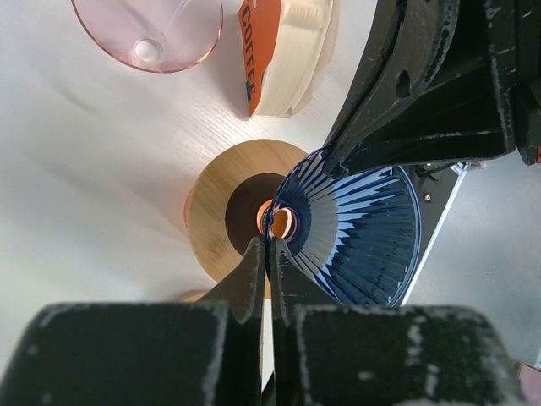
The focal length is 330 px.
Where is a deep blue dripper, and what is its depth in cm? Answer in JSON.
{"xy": [363, 229], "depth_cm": 19.3}
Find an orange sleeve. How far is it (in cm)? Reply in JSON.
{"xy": [254, 51], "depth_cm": 35.2}
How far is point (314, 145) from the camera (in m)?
0.426
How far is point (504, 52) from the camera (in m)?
0.084
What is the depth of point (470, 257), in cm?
53.1
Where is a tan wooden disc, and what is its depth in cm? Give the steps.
Location: (212, 204)
Edges: (196, 257), (268, 139)
Apparent span = sqrt((268 - 196)**2 + (257 - 139)**2) = 138 px
Actual span ~ 10.2 cm
Distance = focal length * actual span / apparent span = 330 * 10.2 / 138 = 24.4 cm
